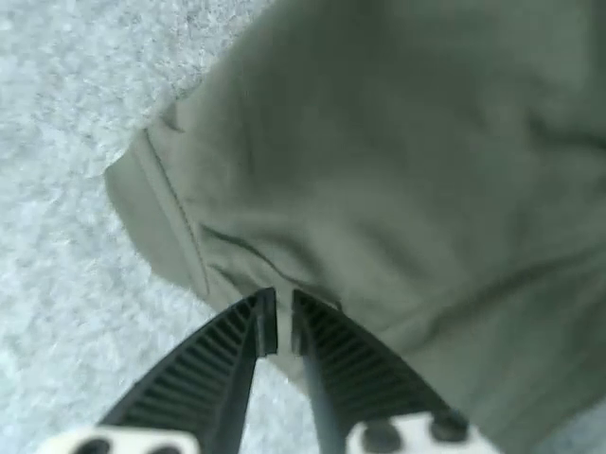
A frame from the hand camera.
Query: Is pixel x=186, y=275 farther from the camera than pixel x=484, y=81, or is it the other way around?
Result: Pixel x=186, y=275.
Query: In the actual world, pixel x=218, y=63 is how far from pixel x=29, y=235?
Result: Approximately 12.6 centimetres.
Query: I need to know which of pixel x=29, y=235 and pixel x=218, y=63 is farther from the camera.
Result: Pixel x=29, y=235.
